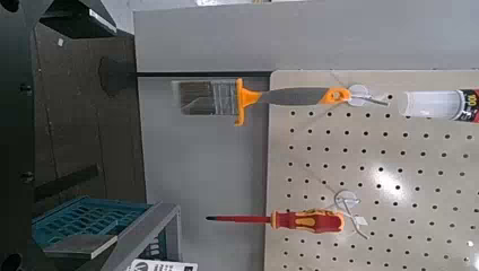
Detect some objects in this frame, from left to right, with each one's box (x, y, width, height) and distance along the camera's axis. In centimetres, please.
- orange gray paintbrush: [173, 78, 216, 47], 33.9 cm
- red screwdriver: [207, 209, 138, 25], 34.5 cm
- beige pegboard: [264, 70, 215, 201], 38.9 cm
- metal pegboard hook: [334, 190, 35, 49], 41.3 cm

